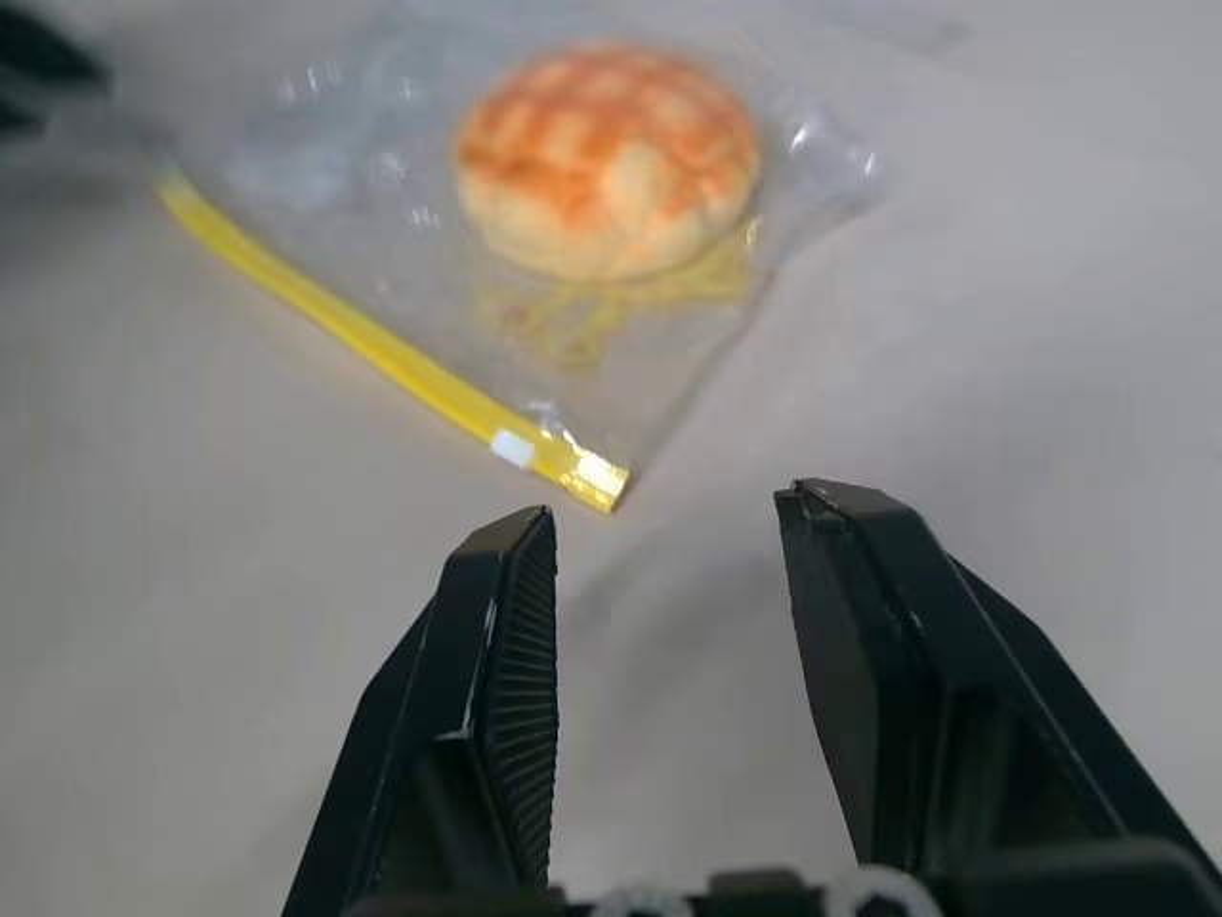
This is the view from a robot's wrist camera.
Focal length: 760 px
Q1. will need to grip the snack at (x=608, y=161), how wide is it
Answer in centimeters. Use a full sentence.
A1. The true width of the snack at (x=608, y=161) is 9.7 cm.

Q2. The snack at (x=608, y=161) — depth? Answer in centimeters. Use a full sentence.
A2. Measured from the camera, the snack at (x=608, y=161) is 22.4 cm away.

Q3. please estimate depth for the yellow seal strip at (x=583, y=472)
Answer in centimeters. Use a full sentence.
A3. Measured from the camera, the yellow seal strip at (x=583, y=472) is 18.3 cm away.

